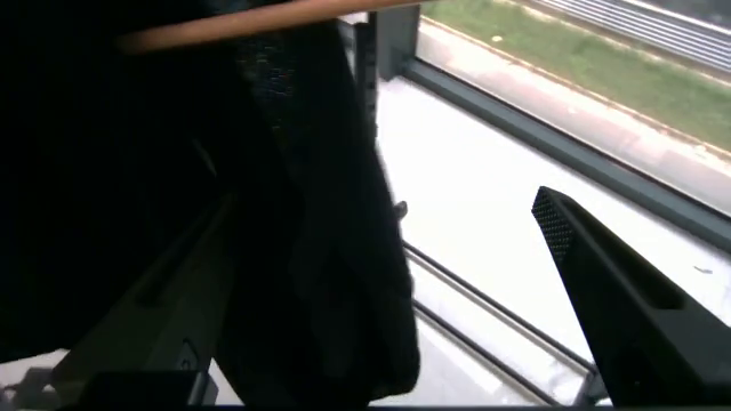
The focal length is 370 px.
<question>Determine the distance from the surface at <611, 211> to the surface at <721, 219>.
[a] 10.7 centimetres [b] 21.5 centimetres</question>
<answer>b</answer>
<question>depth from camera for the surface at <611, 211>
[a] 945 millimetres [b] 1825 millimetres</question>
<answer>a</answer>
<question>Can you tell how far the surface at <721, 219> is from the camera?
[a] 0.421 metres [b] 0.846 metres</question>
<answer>b</answer>
